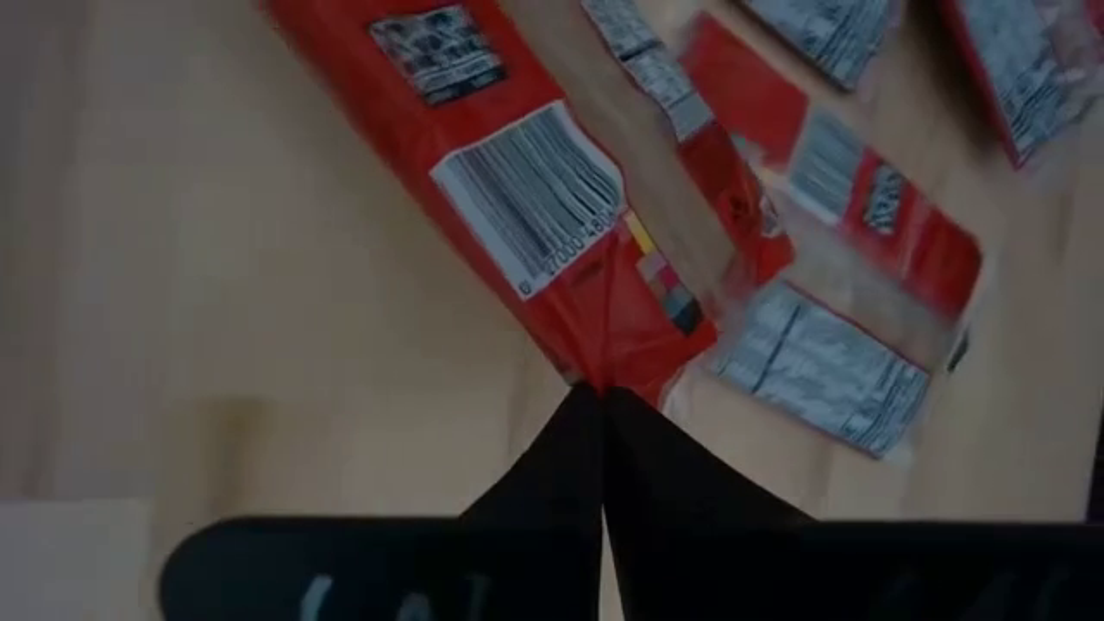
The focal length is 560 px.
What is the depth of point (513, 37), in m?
0.114
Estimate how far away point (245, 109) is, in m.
0.135
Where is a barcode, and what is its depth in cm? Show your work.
Position in the image: (530, 183)
Edges: (496, 133), (583, 252)
Span in the image = √((583 − 496)² + (252 − 133)²) = 147 px
Actual span ≈ 2.9 cm
Distance = focal length × actual span ÷ span in the image = 560 × 2.9 ÷ 147 = 11.0 cm
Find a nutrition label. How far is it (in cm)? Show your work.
Position in the image: (802, 361)
Edges: (799, 415), (853, 324)
Span in the image = √((853 − 799)² + (415 − 324)²) = 106 px
Actual span ≈ 3.8 cm
Distance = focal length × actual span ÷ span in the image = 560 × 3.8 ÷ 106 = 20.1 cm
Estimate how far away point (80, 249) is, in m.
0.125
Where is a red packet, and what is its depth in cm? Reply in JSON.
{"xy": [445, 92], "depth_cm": 10.4}
